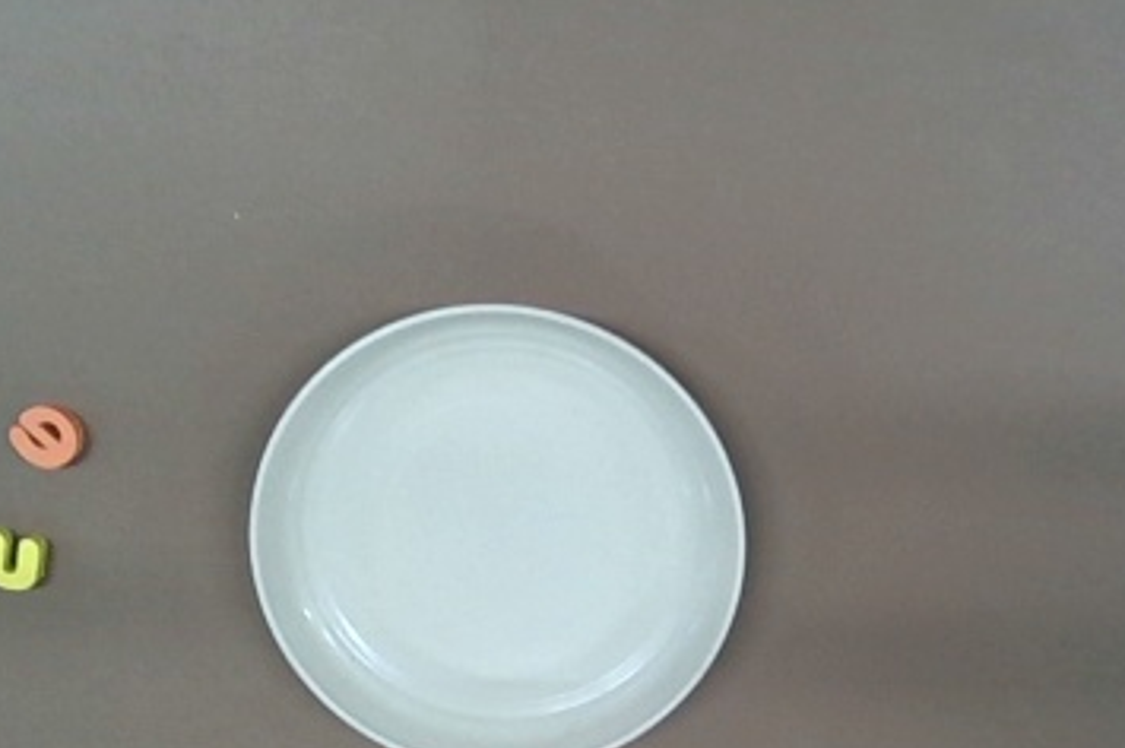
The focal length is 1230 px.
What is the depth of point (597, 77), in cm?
46.5
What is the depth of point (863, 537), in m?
0.523
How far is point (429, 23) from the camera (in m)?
0.459
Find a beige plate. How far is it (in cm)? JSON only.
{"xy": [502, 540], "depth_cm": 51.7}
